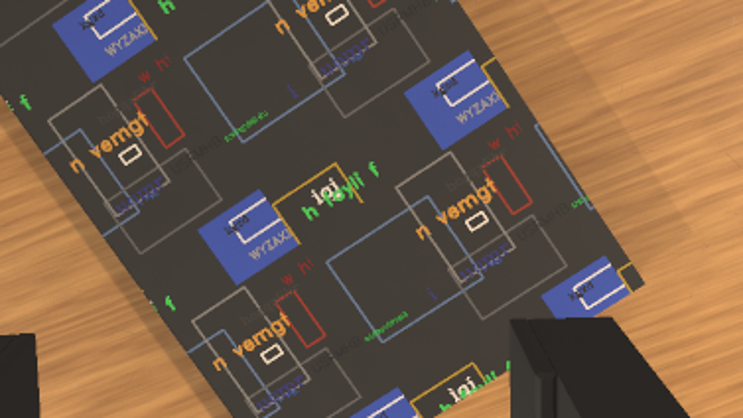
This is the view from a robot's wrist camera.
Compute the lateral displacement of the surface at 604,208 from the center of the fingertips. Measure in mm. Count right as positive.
100
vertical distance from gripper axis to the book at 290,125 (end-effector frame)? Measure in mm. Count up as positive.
4
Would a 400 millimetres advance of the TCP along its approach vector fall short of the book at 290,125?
No.
